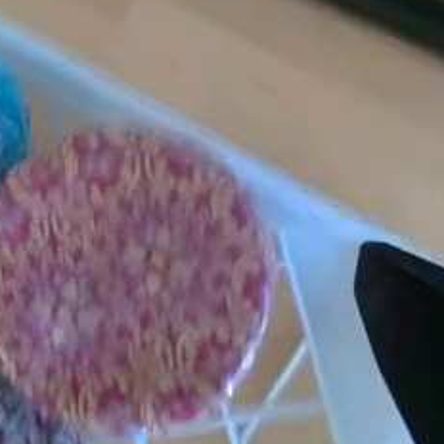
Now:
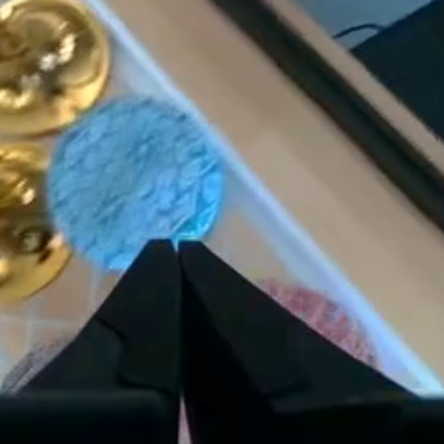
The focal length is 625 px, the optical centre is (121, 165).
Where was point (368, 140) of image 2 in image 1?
out of view
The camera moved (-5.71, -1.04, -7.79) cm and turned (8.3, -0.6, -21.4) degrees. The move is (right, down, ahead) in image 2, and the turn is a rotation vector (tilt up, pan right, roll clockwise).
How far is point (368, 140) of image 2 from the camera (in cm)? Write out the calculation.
Match in image 1: out of view, so can't triangulate
Depth by eye ≈ 37.3 cm
